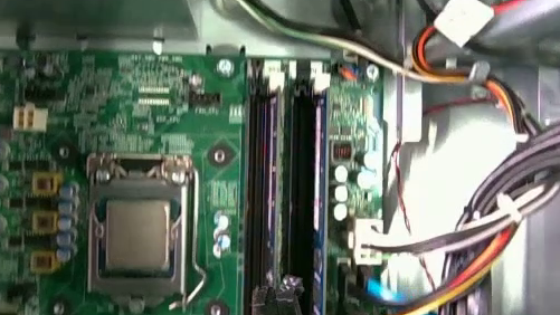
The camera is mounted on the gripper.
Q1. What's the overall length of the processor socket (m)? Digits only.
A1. 0.07

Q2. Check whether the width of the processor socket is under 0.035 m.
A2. no

